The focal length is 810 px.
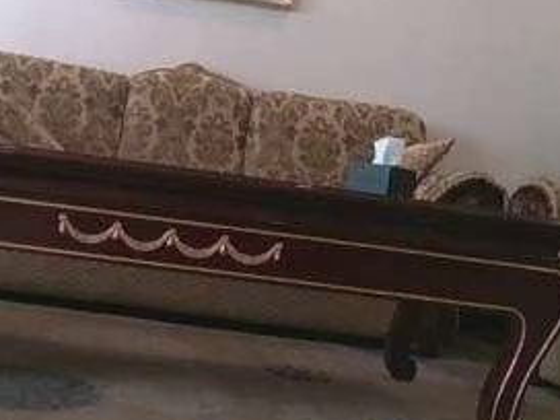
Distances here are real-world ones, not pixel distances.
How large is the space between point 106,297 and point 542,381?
55.61 inches

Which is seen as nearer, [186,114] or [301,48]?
[186,114]

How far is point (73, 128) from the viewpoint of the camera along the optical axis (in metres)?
3.239

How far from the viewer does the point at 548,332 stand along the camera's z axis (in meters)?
1.711

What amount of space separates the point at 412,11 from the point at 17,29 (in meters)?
1.772

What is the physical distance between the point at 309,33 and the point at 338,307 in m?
1.481

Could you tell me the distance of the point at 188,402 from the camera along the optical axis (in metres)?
1.729

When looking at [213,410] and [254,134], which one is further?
[254,134]

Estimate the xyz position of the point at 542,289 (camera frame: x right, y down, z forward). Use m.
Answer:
(0.521, 0.163, 1.714)

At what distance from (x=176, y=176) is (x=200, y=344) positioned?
101.7cm

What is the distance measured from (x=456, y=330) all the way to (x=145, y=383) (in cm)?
141.0

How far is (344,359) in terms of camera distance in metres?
2.552

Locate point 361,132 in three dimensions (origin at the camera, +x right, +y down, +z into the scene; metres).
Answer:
(0.320, -0.315, 3.432)

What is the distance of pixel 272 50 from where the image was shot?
3696mm

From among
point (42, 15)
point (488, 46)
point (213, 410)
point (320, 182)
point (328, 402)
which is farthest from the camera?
point (488, 46)

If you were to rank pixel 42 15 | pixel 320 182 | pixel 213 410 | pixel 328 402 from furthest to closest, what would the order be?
pixel 42 15 > pixel 320 182 > pixel 328 402 > pixel 213 410

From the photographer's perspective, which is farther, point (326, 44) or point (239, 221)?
point (326, 44)

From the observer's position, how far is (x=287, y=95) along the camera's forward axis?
3.455 m

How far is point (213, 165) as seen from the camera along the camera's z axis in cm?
325.7

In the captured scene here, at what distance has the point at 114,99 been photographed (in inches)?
130.72

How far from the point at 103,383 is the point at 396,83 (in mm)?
2409

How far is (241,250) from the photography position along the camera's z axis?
1.606m

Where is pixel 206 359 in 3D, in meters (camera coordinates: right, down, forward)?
(-0.205, 0.415, 2.215)
